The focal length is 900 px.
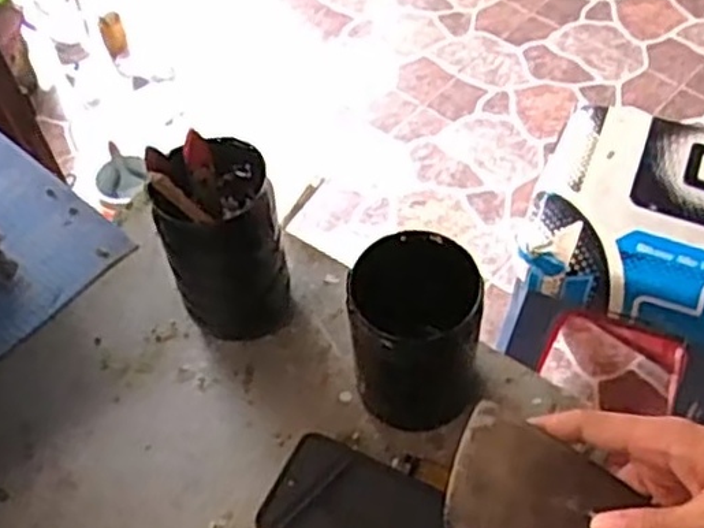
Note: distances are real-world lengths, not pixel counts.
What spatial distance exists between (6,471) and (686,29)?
6.077 feet

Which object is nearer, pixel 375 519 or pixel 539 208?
pixel 375 519

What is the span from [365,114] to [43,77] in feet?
2.508

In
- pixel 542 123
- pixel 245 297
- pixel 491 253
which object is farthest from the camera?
pixel 542 123

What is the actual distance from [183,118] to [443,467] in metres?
1.542

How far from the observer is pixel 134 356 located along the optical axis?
0.705 meters

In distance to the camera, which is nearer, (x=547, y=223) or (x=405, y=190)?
(x=547, y=223)

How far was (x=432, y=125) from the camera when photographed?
1.971 meters

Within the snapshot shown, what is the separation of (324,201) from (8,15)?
77.8 cm

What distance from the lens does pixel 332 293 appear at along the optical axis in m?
0.733

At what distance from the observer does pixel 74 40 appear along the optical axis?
2059 millimetres

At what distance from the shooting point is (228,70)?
213.0cm

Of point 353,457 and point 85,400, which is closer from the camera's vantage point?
point 353,457

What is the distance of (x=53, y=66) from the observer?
208.3 cm

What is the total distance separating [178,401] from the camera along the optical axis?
0.686 meters

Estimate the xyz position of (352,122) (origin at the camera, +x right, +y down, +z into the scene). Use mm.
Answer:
(0, -313, 1987)

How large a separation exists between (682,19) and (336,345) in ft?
5.516

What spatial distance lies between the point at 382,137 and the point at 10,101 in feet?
3.920

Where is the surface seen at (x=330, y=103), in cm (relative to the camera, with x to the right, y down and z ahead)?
(-4.9, -36.1, 202.2)

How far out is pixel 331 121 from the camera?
1985 millimetres

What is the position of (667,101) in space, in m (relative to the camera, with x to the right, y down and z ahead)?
(0.667, -0.343, 1.901)

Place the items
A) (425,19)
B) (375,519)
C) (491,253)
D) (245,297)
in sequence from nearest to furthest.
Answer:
(375,519) → (245,297) → (491,253) → (425,19)

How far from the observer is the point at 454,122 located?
196.9 centimetres
